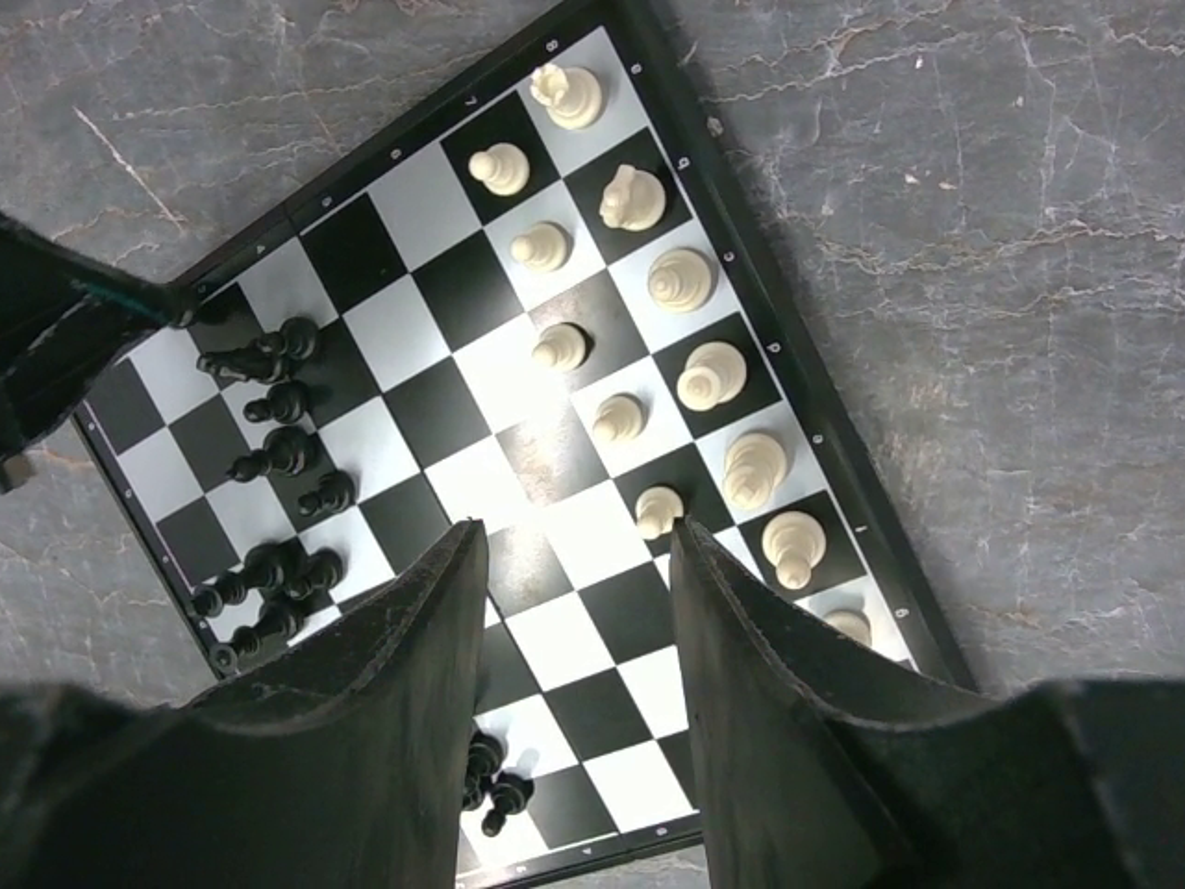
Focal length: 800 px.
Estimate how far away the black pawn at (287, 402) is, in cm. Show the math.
Physical size ~ 2.1 cm
Edge pixels: (249, 402), (308, 402)
Size in pixels = 308 - 249 = 59 px
Depth = focal length * physical size / size in pixels = 800 * 2.1 / 59 = 28.5 cm
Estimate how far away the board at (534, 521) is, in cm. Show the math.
Physical size ~ 26.5 cm
Edge pixels: (335, 167), (694, 805)
Size in pixels = sqrt((694 - 335)**2 + (805 - 167)**2) = 732 px
Depth = focal length * physical size / size in pixels = 800 * 26.5 / 732 = 29.0 cm
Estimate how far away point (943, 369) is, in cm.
25.3
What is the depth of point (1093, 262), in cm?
23.5
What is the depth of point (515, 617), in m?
0.297
